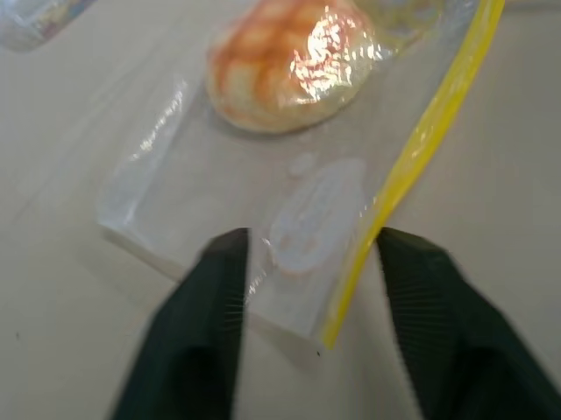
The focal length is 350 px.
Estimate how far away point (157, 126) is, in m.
0.18
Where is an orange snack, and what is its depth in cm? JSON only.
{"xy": [287, 66], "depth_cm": 15.5}
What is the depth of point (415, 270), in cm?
7.7
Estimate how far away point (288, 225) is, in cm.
14.6
